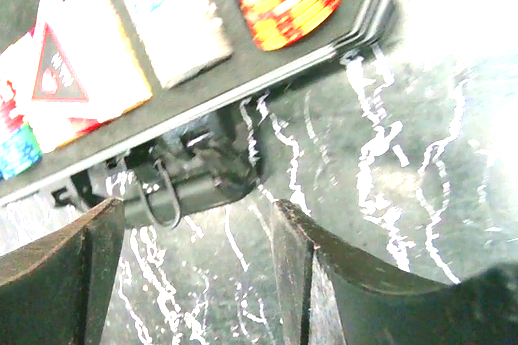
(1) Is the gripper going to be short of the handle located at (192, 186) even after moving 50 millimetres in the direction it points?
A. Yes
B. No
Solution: A. Yes
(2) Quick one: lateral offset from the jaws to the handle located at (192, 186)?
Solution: left 5 millimetres
